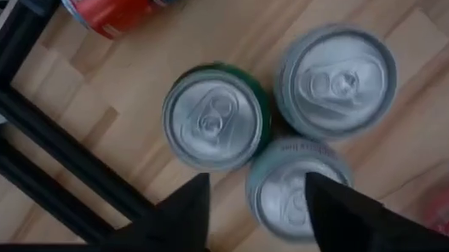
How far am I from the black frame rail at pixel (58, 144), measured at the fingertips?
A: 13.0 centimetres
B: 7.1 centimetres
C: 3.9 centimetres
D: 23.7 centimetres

D: 23.7 centimetres

